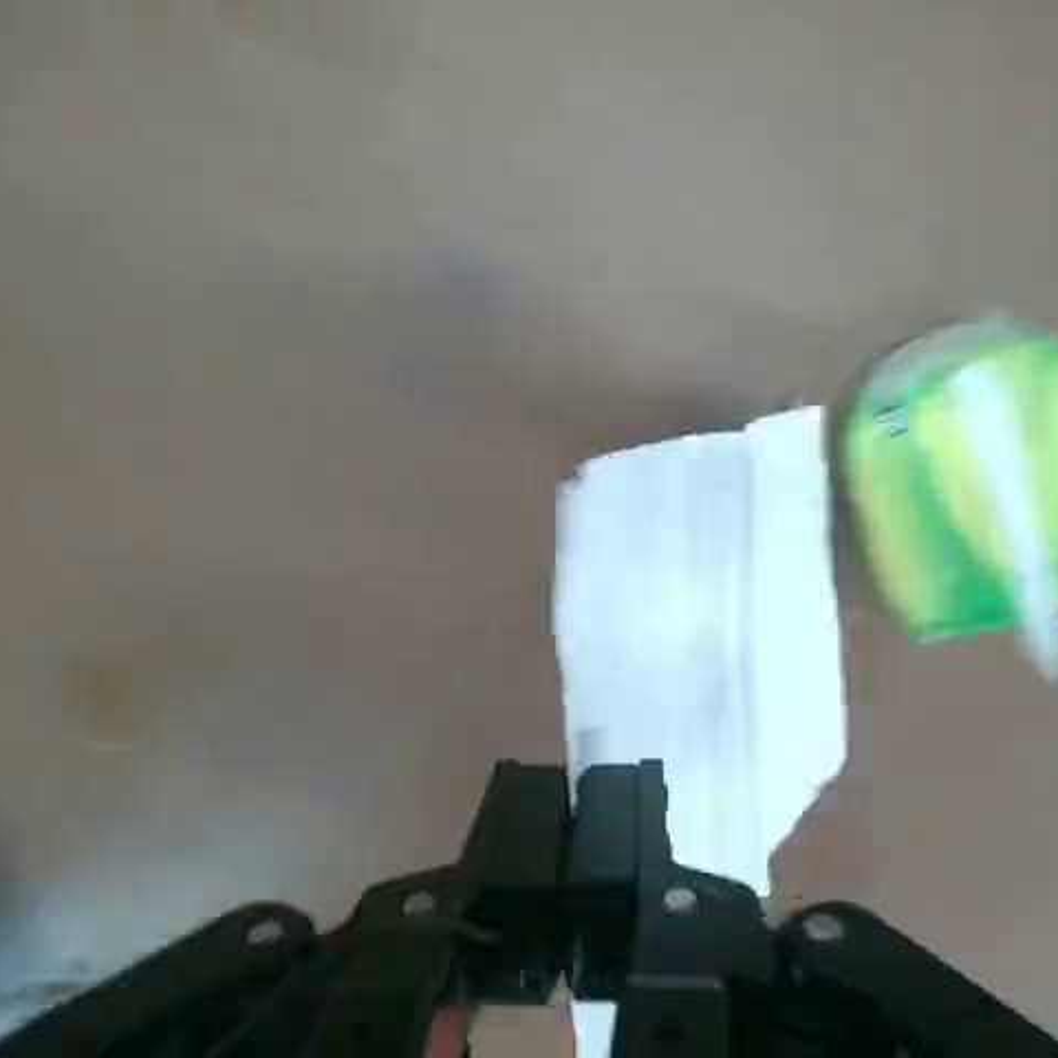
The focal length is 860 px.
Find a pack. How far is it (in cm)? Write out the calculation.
Location: (979, 488)
Edges: (941, 329), (1011, 629)
Apparent size = sqrt((1011 - 941)**2 + (629 - 329)**2) = 308 px
True size ~ 14.6 cm
Distance = focal length * true size / apparent size = 860 * 14.6 / 308 = 40.8 cm
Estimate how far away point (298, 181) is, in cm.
39.9
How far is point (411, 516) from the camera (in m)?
0.45
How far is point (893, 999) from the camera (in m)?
0.09
